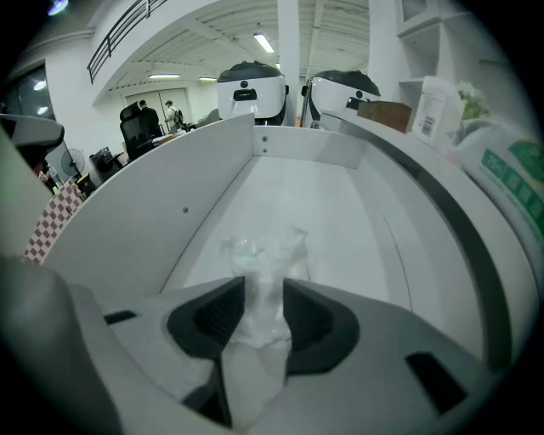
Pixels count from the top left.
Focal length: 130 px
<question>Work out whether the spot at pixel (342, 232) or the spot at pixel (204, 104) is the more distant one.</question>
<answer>the spot at pixel (204, 104)</answer>
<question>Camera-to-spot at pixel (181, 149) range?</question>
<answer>~116 millimeters</answer>
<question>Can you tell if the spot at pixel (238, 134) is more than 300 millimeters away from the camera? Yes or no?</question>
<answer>no</answer>
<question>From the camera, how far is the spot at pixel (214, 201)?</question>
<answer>~200 millimeters</answer>
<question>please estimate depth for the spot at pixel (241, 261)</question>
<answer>~134 millimeters</answer>
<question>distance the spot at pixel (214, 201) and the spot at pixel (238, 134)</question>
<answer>~151 millimeters</answer>
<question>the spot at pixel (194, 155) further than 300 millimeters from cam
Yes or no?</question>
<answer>no</answer>
